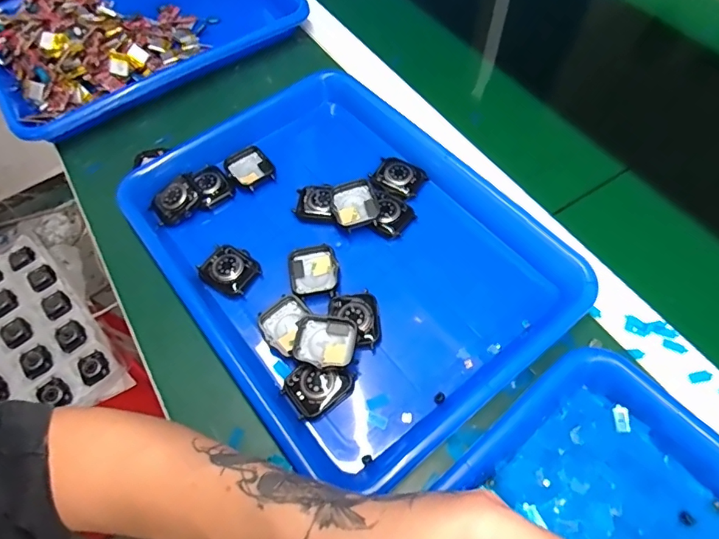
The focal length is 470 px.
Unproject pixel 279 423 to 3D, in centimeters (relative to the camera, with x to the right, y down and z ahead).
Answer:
(-5.5, 10.6, 32.1)

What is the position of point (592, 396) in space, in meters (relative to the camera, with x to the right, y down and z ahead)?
(0.158, 0.087, 0.323)

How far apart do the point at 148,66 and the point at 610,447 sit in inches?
21.37

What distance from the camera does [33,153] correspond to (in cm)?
119.6

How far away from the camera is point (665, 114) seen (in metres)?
0.978

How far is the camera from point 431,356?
344 millimetres

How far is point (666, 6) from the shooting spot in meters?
0.683

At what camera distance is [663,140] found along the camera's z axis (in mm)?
992

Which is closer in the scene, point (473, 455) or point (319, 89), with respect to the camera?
point (473, 455)

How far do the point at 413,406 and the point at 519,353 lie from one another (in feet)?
0.264

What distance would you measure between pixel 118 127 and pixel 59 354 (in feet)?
1.207

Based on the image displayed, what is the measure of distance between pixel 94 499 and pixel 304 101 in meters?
0.367

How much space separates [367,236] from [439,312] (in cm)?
8.7

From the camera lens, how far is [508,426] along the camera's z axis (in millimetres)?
296

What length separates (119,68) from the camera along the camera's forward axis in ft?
1.565

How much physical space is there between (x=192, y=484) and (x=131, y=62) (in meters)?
0.432

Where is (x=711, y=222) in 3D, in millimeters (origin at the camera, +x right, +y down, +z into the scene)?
(724, -96, 986)

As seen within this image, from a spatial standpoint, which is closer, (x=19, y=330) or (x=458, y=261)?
(x=458, y=261)

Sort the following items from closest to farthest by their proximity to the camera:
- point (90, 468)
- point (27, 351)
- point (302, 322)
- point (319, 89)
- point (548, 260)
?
point (90, 468) → point (302, 322) → point (548, 260) → point (319, 89) → point (27, 351)

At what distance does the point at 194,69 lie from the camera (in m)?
0.483

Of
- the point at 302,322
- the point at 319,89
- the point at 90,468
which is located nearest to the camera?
the point at 90,468

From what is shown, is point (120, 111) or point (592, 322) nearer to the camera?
point (592, 322)

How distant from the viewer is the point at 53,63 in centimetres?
48.0
